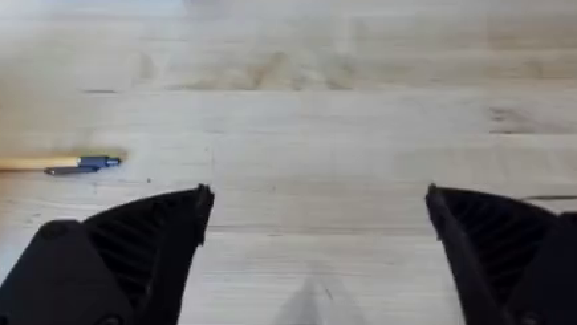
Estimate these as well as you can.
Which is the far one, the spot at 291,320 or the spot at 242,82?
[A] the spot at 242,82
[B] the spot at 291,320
A
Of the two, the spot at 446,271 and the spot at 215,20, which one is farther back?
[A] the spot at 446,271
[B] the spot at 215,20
B
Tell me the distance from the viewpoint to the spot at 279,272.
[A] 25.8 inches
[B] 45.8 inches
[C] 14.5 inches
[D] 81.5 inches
C
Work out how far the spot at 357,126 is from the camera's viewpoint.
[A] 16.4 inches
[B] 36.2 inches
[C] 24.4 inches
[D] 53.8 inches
A
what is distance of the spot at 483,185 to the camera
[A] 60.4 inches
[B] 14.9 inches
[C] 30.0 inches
B
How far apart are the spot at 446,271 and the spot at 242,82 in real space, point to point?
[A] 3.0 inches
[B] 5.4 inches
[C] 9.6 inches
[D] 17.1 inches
C
